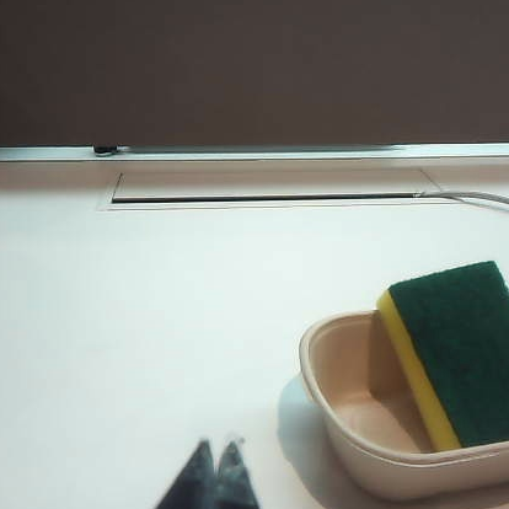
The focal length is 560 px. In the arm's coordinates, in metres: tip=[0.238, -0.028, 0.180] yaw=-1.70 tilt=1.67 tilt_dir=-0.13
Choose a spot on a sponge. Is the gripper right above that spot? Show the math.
Sponge: pixel (482, 387)
Where the gripper would land: below the image
Gap right in the image ≈ 0.119 m
Gap up in the image ≈ 0.162 m
Image right, in the arm's axes = (cos(yaw), sin(yaw)) = (cos(-1.70), sin(-1.70)) = (-0.129, -0.992)
Image up, in the arm's axes = (-sin(yaw), cos(yaw)) = (0.992, -0.129)
Move = gap right × image right + gap up × image up = 0.119 × (-0.129, -0.992) + 0.162 × (0.992, -0.129) = (0.145, -0.139) m
Target = tip + move = (0.238, -0.028) + (0.145, -0.139) = (0.383, -0.167) m
Distance to move = √(0.145² + (-0.139)²) = 0.201 m
Lined up (within 0.02 m)? 0.201 ≥ 0.02, so no
